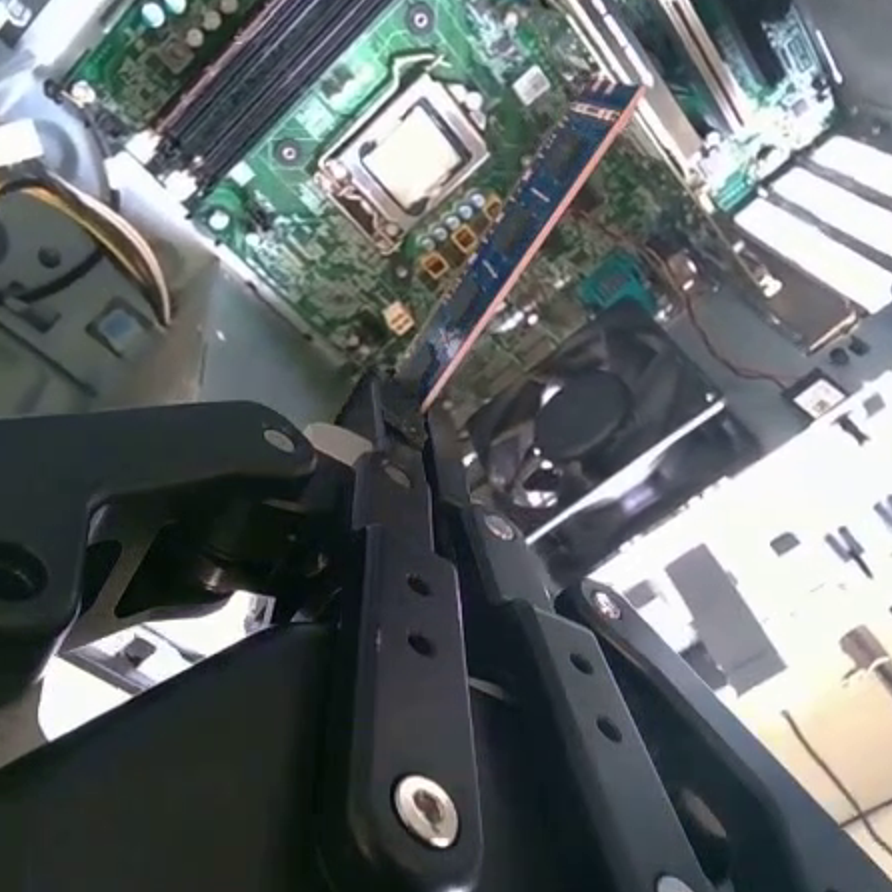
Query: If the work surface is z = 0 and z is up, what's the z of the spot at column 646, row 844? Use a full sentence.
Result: The spot at column 646, row 844 is 325 millimetres above the work surface.
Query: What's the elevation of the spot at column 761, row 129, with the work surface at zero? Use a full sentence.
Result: The spot at column 761, row 129 is 0 millimetres above the work surface.
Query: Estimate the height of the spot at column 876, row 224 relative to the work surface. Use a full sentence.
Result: Measured up from the work surface, the spot at column 876, row 224 is at 74 millimetres.
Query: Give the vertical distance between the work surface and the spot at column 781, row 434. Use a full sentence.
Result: Measured up from the work surface, the spot at column 781, row 434 is at 152 millimetres.
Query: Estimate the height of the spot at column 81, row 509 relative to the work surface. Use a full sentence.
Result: The spot at column 81, row 509 is 293 millimetres above the work surface.
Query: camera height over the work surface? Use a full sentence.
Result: The lens's height over the work surface is 356 millimetres.
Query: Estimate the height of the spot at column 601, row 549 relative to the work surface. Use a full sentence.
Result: Measured up from the work surface, the spot at column 601, row 549 is at 155 millimetres.
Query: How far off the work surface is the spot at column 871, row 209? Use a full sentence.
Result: Measured up from the work surface, the spot at column 871, row 209 is at 62 millimetres.
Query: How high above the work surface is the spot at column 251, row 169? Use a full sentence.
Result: Relative to the work surface, the height of the spot at column 251, row 169 is 0 millimetres.
